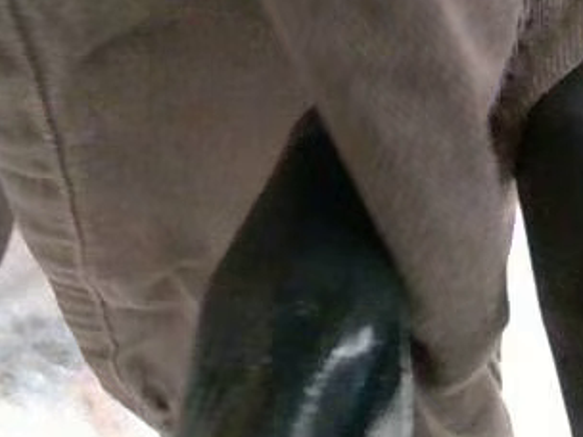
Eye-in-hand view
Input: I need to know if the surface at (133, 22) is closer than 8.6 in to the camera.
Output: Yep
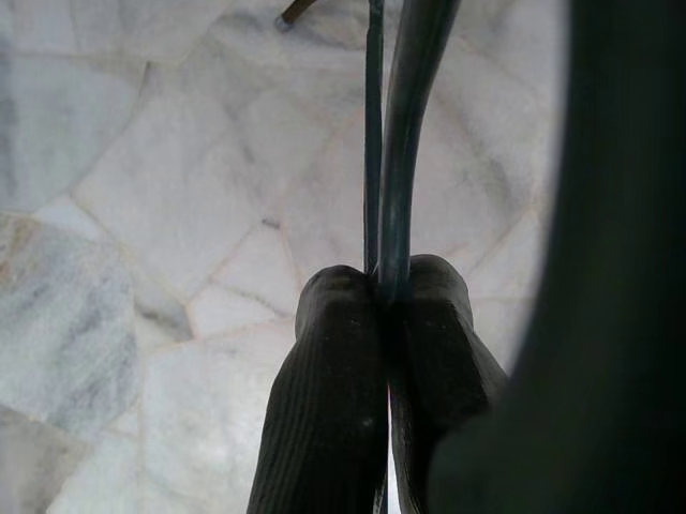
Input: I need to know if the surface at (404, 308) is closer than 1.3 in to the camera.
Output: Nope
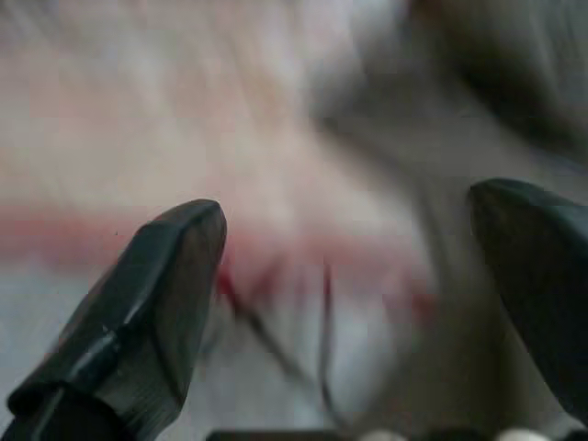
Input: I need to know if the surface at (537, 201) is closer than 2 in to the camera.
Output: Nope
